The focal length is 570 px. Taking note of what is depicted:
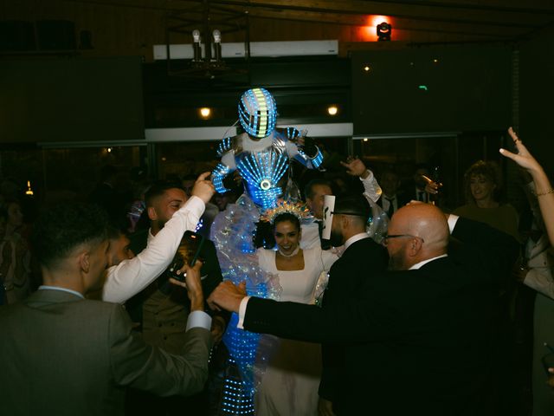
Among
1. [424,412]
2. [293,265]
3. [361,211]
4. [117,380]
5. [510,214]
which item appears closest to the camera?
[117,380]

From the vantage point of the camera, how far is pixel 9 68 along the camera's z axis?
27.5 feet

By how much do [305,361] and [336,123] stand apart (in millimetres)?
5551

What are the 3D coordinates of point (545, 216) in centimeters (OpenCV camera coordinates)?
(106, 3, 226)

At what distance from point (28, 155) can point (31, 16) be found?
7.42ft

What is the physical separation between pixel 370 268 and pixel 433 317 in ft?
2.54

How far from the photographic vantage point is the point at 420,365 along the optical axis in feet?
6.48

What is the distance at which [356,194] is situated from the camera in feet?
10.2

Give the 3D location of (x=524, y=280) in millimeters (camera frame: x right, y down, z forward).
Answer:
(1407, 411, 3268)

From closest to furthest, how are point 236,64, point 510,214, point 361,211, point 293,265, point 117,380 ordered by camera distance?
1. point 117,380
2. point 361,211
3. point 293,265
4. point 510,214
5. point 236,64

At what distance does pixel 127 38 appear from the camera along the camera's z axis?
8922 mm

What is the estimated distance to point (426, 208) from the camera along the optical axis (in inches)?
84.2

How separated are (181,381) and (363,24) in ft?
26.3

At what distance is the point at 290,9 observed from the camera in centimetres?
772

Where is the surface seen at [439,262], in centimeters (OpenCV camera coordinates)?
(58, 19, 206)

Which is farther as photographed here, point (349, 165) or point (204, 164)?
point (204, 164)

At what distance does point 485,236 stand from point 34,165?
7.88m

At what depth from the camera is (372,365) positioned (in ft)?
6.72

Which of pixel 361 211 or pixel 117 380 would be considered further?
pixel 361 211

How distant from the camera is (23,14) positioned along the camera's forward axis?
30.0 ft

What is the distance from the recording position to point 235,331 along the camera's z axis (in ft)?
11.4

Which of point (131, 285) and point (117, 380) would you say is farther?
point (131, 285)

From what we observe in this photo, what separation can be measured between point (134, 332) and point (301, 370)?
179cm
